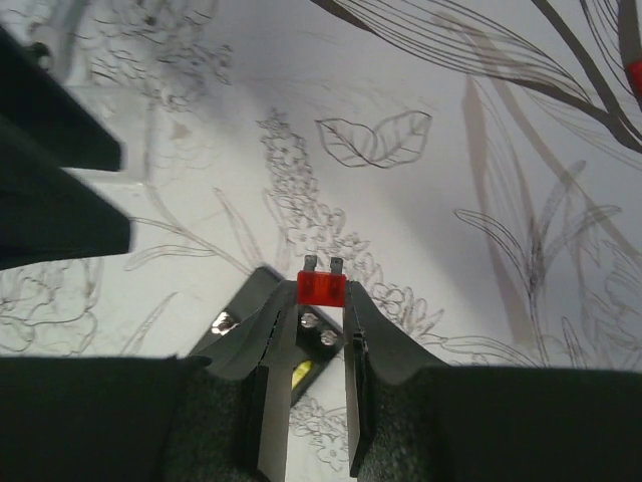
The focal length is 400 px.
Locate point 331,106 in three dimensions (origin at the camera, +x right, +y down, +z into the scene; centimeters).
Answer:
(0.4, -8.2, 23.6)

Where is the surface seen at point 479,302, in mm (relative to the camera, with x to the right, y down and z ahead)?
(88, 34, 222)

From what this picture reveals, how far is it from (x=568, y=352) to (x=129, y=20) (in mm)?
339

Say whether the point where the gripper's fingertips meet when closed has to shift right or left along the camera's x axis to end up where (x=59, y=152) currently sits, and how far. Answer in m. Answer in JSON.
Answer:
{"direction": "left", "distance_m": 0.107}

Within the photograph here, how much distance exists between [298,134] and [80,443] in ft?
0.738

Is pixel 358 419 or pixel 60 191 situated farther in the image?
pixel 60 191

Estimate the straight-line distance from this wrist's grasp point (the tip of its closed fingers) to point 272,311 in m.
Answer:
0.042

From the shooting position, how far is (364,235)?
0.765 ft

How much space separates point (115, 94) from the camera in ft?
0.861

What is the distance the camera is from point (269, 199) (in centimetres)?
24.4

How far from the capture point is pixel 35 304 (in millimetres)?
276

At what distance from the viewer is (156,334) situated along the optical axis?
259 millimetres

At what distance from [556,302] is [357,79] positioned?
169 mm

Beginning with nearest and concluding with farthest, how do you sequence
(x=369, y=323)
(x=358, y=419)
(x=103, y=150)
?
(x=358, y=419) → (x=369, y=323) → (x=103, y=150)

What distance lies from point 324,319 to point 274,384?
161mm

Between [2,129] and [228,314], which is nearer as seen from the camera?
[2,129]

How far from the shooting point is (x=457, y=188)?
0.223m

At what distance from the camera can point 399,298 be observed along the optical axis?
0.230 metres

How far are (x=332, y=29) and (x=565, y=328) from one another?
217 millimetres

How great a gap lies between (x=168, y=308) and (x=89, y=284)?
0.061 m

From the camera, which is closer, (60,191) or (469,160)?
(60,191)

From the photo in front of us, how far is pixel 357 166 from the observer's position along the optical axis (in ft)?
0.766

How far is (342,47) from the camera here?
0.234 meters

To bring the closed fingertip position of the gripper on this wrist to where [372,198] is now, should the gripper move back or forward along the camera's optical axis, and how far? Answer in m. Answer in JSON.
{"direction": "forward", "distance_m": 0.083}

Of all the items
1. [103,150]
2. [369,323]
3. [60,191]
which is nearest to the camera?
[369,323]

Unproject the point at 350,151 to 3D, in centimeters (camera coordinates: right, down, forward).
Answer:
(1.6, -5.5, 23.4)

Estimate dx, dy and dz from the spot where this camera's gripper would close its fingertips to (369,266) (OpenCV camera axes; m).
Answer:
(0.032, -0.004, 0.084)
